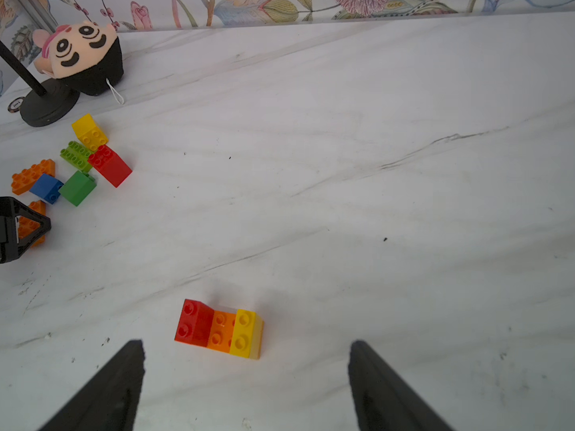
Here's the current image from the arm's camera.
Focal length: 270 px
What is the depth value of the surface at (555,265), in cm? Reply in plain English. The surface at (555,265) appears at a camera distance of 27.3 centimeters.
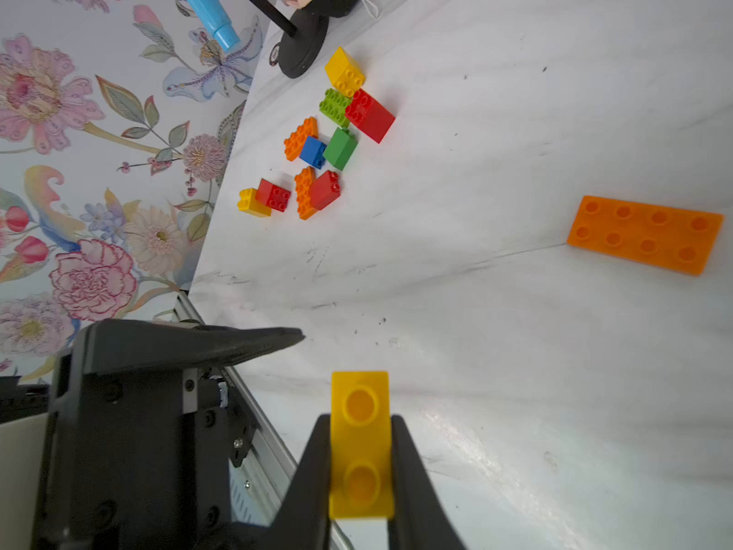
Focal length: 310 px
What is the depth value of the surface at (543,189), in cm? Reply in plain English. The surface at (543,189) appears at a camera distance of 23.1 centimeters.
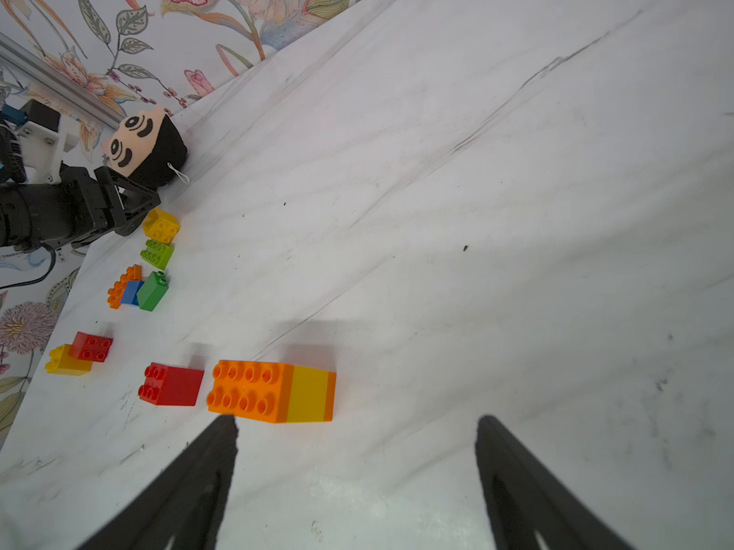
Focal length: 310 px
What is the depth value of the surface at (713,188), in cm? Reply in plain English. The surface at (713,188) appears at a camera distance of 16.5 centimeters.
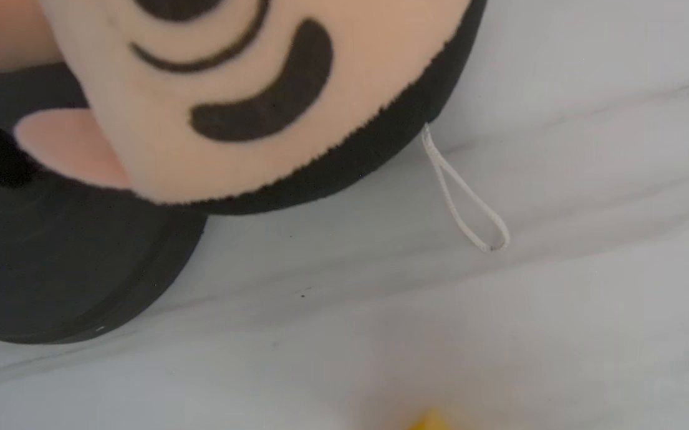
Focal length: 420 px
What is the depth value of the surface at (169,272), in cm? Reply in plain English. The surface at (169,272) appears at a camera distance of 15.9 centimeters.
